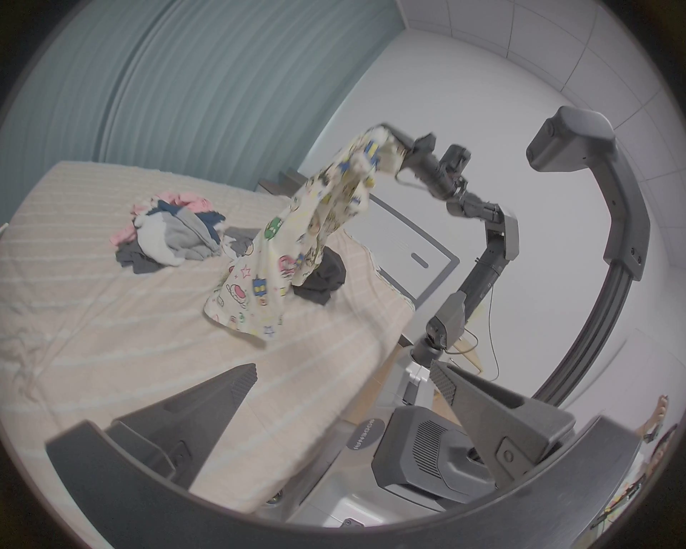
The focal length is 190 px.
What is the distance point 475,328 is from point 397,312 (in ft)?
2.55

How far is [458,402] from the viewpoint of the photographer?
0.07 meters

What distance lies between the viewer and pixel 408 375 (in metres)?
0.45

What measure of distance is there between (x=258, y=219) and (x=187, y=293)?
664mm

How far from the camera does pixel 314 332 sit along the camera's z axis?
21.47 inches

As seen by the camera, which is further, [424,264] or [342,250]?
[424,264]

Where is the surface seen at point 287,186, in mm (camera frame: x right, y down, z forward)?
(-559, -906, 1758)

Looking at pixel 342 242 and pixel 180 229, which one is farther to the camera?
pixel 342 242

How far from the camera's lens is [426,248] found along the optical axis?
1.25m

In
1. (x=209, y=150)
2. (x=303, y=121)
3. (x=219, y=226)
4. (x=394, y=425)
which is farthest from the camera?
(x=303, y=121)

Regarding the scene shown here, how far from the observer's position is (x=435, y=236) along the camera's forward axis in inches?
48.04

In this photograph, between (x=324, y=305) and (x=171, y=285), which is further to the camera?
(x=324, y=305)

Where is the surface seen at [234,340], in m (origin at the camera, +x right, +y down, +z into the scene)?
(-0.246, 0.152, 0.373)

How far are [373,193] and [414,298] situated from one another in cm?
89.5

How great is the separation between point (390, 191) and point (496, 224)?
1097 millimetres

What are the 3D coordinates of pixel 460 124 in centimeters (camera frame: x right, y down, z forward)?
(92.5, -117.7, 104.6)

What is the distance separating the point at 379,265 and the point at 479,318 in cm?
88.5

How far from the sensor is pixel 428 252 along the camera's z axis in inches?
48.94

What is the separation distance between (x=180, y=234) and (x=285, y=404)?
0.52 metres

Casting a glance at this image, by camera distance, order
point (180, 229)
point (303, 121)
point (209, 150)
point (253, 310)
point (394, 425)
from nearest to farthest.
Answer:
point (394, 425)
point (253, 310)
point (180, 229)
point (209, 150)
point (303, 121)

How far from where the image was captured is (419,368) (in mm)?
478

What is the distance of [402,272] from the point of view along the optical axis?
134.6cm

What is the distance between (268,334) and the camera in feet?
1.21
